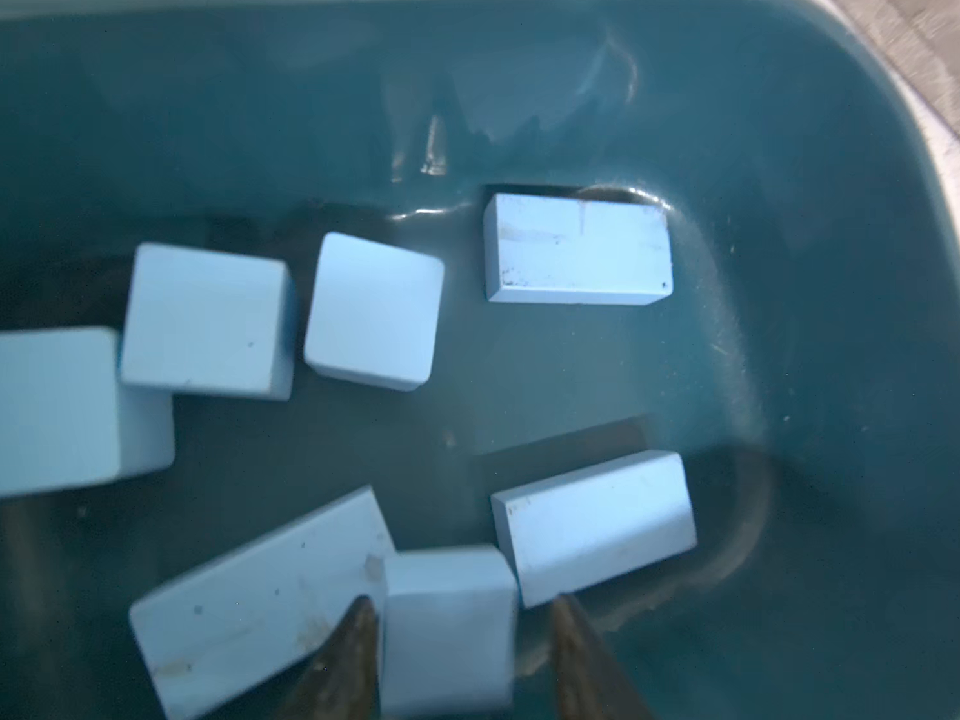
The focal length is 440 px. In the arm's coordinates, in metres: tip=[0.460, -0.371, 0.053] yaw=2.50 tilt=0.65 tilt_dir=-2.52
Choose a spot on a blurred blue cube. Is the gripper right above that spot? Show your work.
Blurred blue cube: at (446, 628)
Spot straight below the gripper: (464, 615)
Offset right in the picture: about -0.004 m
Offset up in the picture: about -0.002 m
Picture right, in the arm's axes = (cos(yaw), sin(yaw)) = (cos(2.50), sin(2.50)) = (-0.801, 0.598)
Picture up, in the arm's axes = (-sin(yaw), cos(yaw)) = (-0.598, -0.801)
Move = offset right * picture right + offset up * picture up = -0.004 * (-0.801, 0.598) + (-0.002) * (-0.598, -0.801) = (0.004, -0.001) m
Target = tip + move = (0.460, -0.371) + (0.004, -0.001) = (0.464, -0.372) m
Distance to move = sqrt(0.004^2 + (-0.001)^2) = 0.004 m
Lined up (within 0.02 m)? 0.004 < 0.02, so yes
